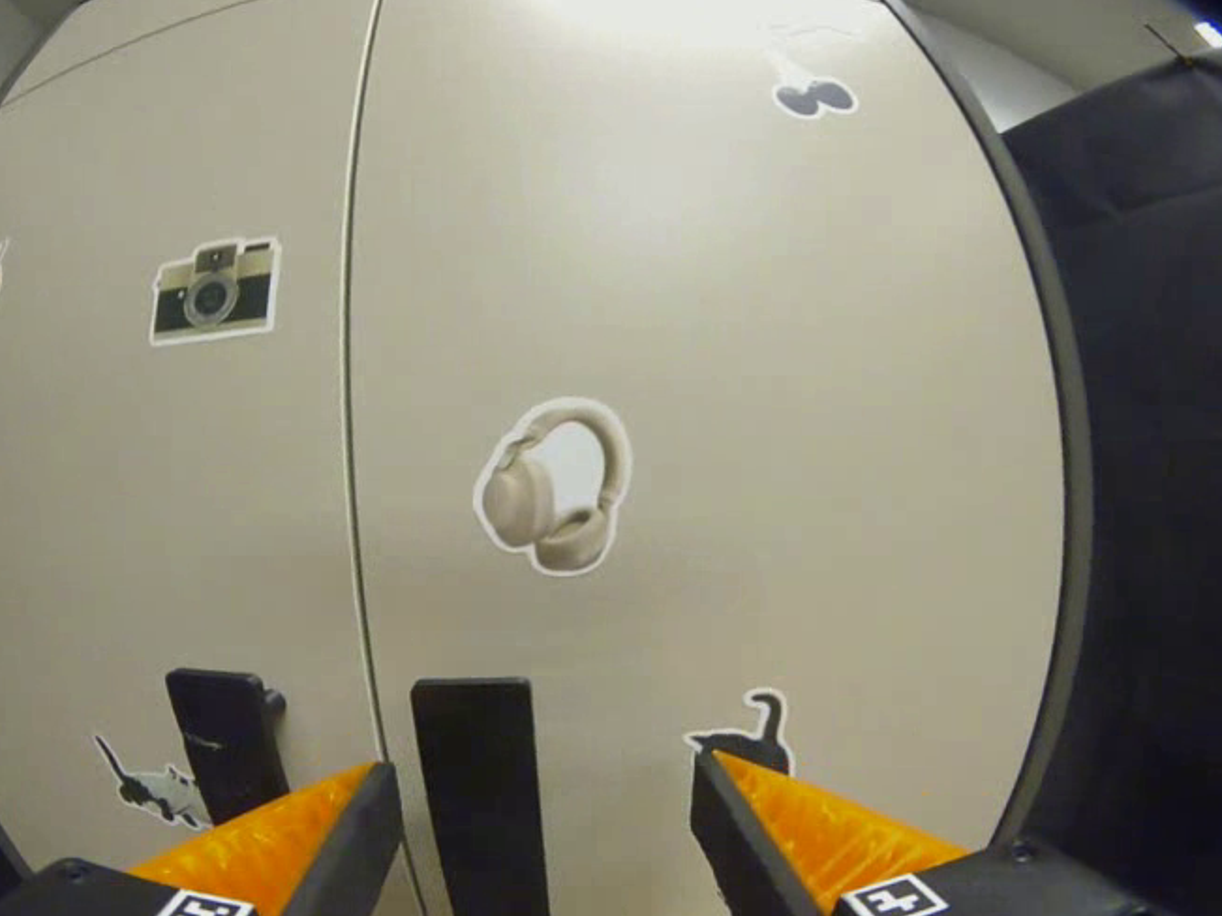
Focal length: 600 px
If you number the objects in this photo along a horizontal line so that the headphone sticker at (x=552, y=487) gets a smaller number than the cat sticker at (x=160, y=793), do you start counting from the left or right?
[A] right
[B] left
A

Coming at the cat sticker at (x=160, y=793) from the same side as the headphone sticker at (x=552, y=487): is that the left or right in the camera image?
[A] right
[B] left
A

